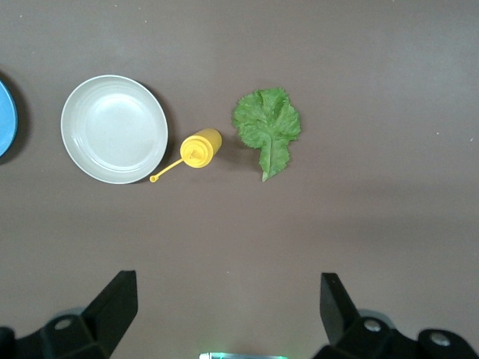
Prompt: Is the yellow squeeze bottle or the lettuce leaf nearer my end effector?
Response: the yellow squeeze bottle

